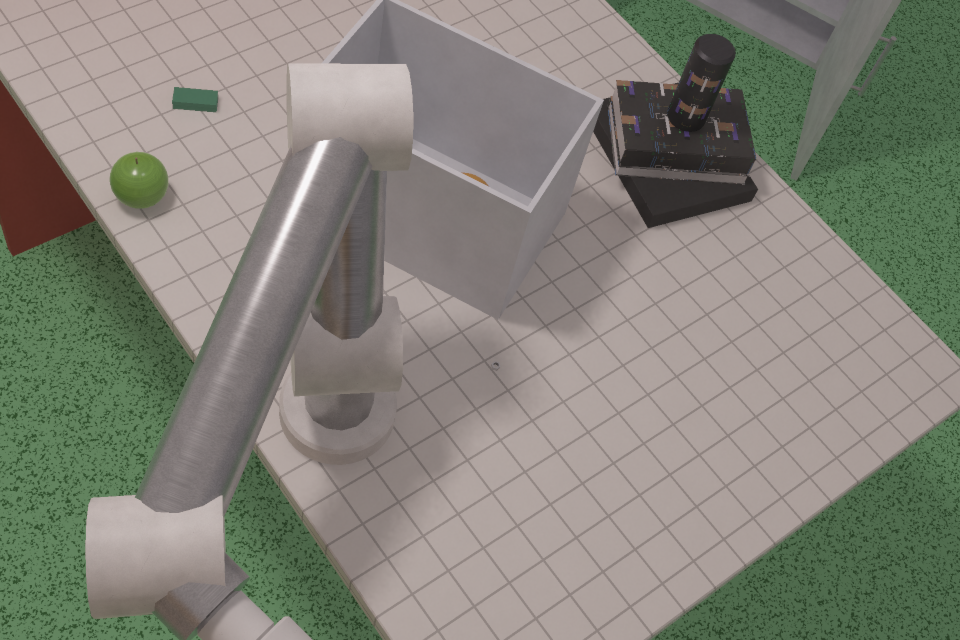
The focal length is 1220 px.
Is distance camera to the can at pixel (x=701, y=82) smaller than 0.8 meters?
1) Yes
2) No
2
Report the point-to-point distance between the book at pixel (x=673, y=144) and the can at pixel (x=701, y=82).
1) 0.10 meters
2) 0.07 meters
1
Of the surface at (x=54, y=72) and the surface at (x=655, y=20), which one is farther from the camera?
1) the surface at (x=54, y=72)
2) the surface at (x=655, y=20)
2
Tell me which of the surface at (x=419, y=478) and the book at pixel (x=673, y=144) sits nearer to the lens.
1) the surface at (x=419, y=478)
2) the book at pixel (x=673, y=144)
1
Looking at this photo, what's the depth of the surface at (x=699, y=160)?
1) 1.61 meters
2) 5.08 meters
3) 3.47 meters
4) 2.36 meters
1
